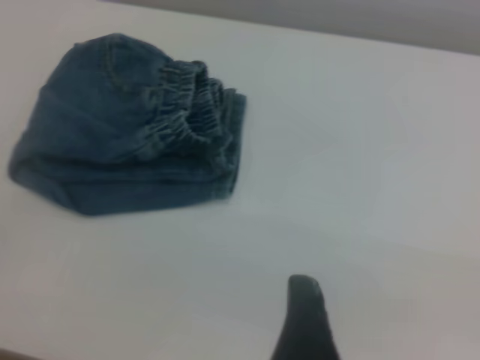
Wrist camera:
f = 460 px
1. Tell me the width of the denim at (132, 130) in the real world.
26.3 centimeters
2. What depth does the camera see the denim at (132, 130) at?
52.7 centimeters
